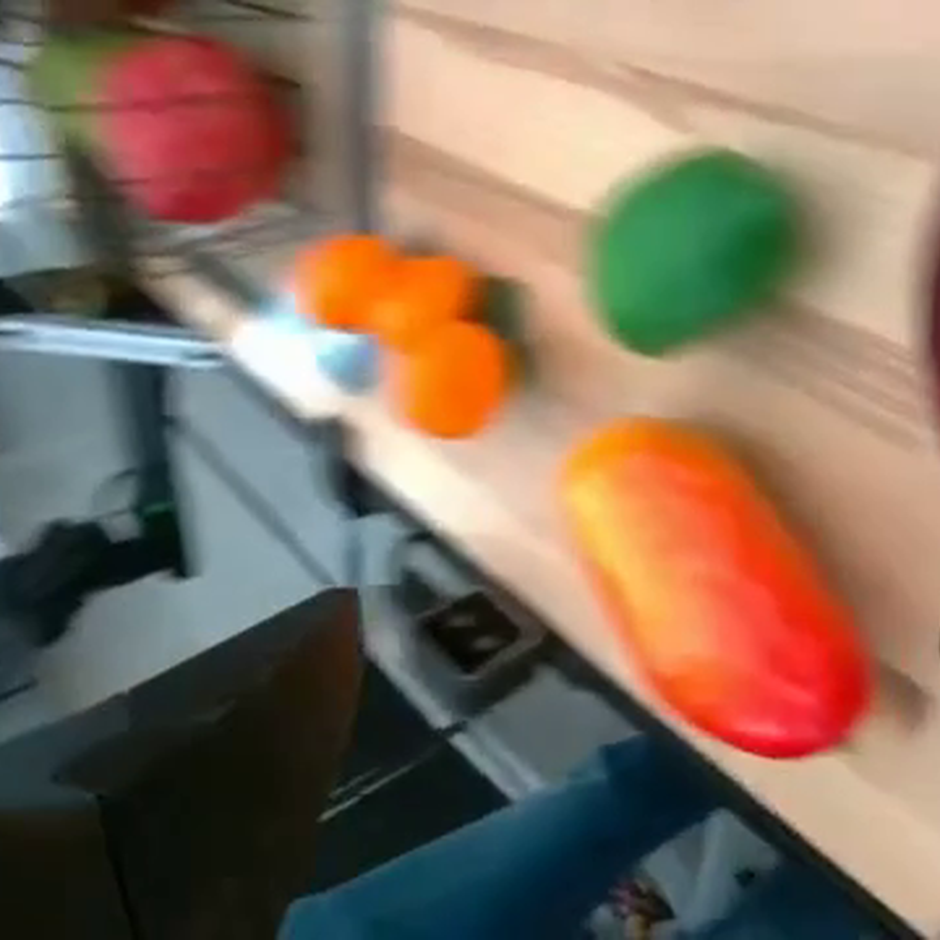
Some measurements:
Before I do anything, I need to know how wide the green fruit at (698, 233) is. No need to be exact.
Somewhere near 6 centimetres.
